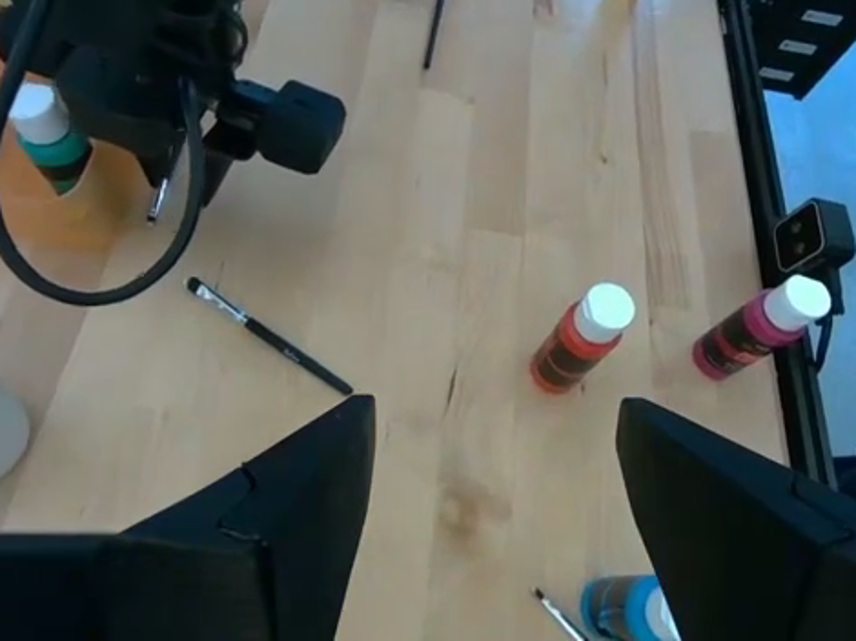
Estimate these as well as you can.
Input: Distance from the end of the fingers to the white cap at pixel column 603, row 315, please. Round it. Write numbers in words.
Output: twenty-one centimetres
